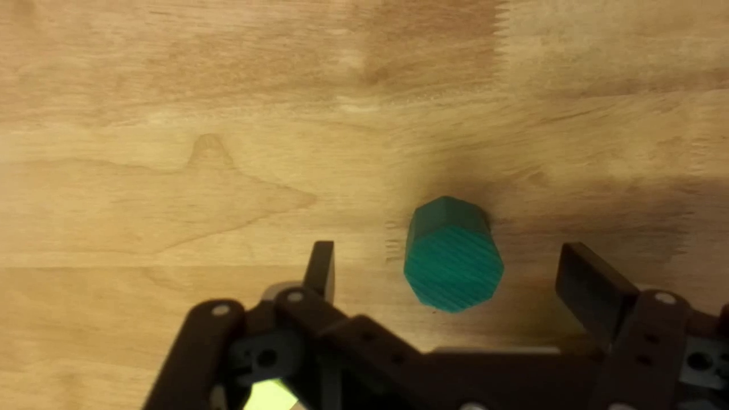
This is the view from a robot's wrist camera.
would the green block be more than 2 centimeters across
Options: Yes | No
Yes
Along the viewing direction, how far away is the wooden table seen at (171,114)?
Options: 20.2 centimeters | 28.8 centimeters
20.2 centimeters
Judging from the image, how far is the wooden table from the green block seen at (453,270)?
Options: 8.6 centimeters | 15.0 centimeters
15.0 centimeters
